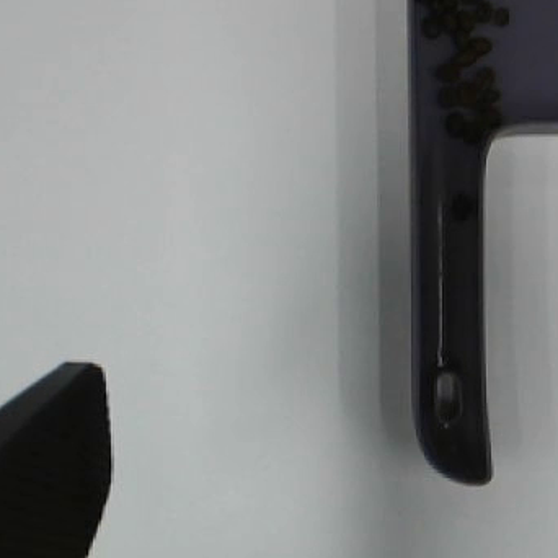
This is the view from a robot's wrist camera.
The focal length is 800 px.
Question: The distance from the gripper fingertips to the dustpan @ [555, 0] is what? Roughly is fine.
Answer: It's 308 millimeters.

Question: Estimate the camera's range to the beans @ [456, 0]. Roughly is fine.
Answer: Estimated at 380 millimeters.

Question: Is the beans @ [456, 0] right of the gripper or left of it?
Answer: Looks like right.

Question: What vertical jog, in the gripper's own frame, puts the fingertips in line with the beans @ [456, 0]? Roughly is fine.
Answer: Just 30 millimeters up.

